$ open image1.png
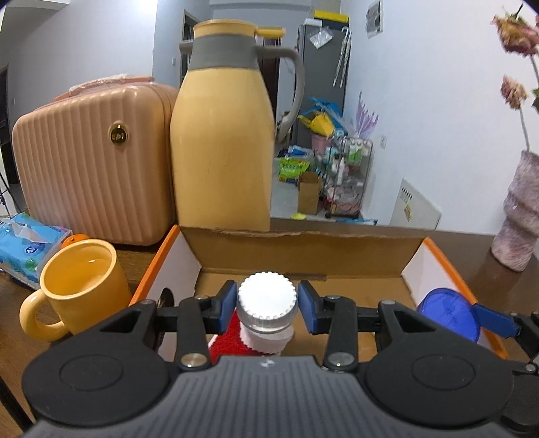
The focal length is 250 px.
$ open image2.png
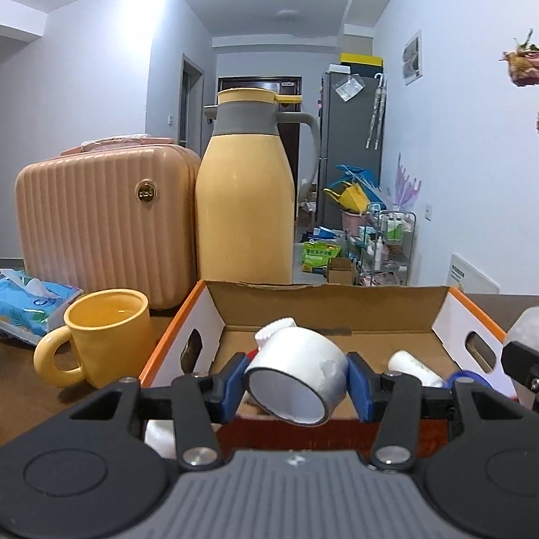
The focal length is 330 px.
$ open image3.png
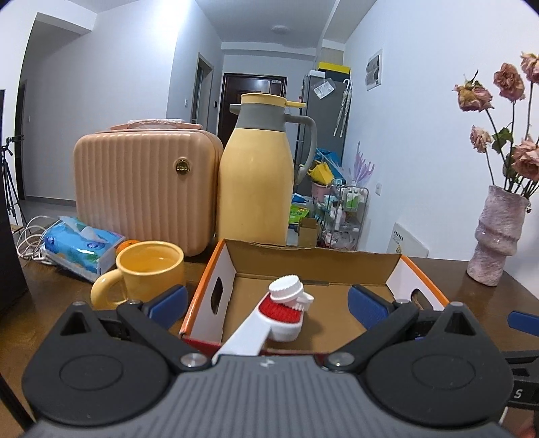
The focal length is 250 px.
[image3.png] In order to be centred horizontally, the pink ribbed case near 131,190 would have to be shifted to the right.
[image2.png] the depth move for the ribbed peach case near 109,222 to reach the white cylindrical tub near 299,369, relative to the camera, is closer
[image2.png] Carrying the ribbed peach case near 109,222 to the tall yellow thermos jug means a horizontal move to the right in the frame.
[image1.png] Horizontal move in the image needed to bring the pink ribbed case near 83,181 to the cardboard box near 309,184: right.
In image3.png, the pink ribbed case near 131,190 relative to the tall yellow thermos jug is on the left.
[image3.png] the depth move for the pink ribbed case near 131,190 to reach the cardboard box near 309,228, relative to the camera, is farther
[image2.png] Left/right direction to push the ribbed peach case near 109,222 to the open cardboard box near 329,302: right.
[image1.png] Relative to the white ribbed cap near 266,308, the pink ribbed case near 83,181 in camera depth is farther.
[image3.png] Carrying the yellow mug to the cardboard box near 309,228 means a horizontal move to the right in the frame.
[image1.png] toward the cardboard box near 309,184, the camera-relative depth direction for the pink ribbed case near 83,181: farther
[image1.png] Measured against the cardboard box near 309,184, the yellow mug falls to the left in the image.
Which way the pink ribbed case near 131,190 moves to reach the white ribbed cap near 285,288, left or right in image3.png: right.
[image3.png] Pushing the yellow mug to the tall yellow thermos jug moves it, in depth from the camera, farther
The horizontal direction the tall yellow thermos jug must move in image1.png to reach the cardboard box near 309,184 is right.
